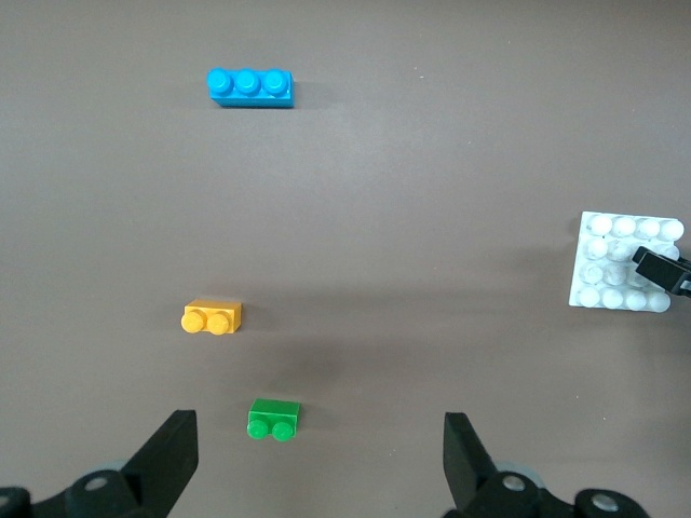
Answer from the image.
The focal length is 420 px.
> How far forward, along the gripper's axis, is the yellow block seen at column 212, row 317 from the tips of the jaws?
0.343m.
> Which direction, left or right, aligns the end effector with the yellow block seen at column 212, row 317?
Left.
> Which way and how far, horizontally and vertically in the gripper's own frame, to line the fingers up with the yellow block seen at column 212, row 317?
0.157m left, 0.034m down.
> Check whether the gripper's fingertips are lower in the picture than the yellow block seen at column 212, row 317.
Yes.
